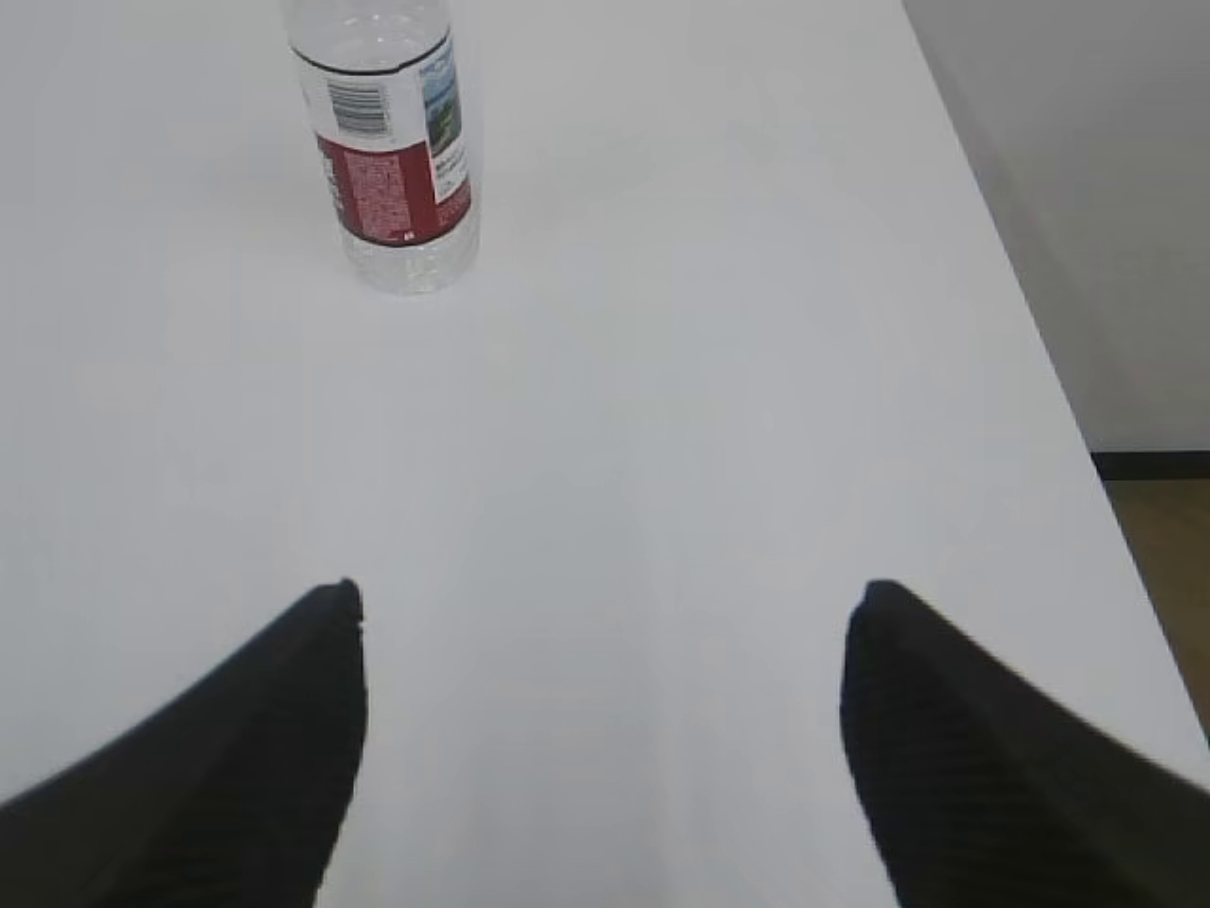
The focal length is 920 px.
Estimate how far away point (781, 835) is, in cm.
31.1
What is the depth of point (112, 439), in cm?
38.7
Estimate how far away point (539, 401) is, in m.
0.408
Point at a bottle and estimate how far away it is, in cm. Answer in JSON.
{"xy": [388, 150], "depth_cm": 37.2}
